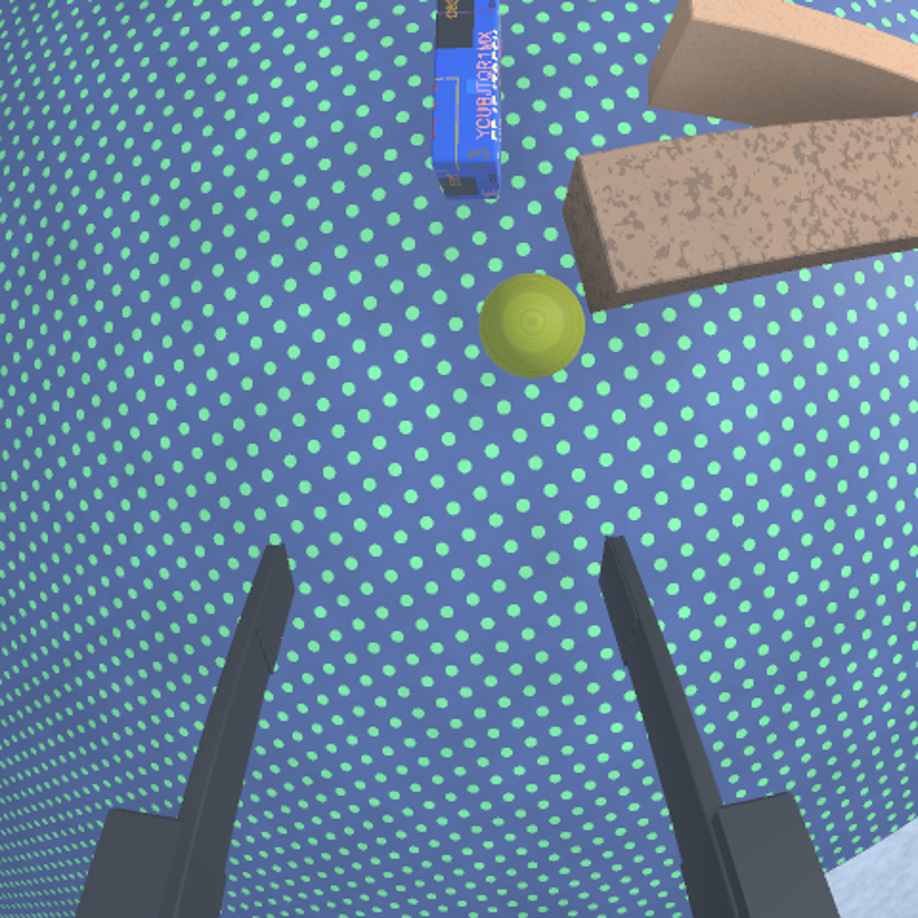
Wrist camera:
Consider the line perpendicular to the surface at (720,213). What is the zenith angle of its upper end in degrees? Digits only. 0
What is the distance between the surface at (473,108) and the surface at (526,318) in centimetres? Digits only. 8
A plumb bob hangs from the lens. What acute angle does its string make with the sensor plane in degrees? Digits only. 80
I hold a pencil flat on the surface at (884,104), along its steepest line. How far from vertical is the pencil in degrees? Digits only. 0
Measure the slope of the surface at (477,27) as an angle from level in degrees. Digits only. 0
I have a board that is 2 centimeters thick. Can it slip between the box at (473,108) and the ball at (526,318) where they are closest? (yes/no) Yes
